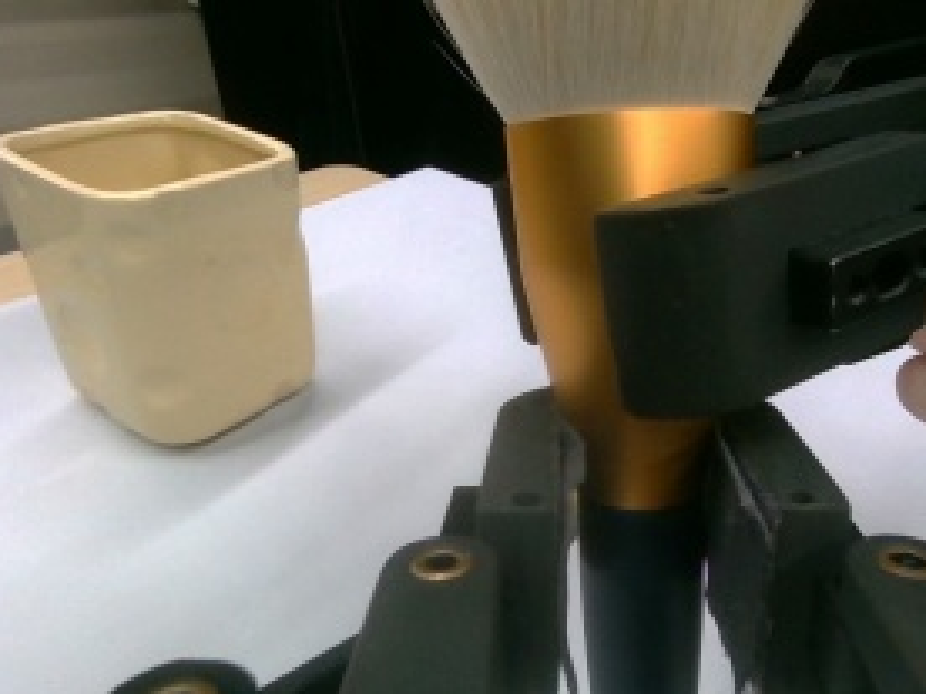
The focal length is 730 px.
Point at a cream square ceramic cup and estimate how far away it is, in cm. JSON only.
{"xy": [152, 192], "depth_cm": 23.4}
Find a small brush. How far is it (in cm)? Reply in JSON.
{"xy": [625, 82], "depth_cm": 7.2}
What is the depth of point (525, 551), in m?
0.068
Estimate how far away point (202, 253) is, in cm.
25.5
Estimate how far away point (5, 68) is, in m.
1.233
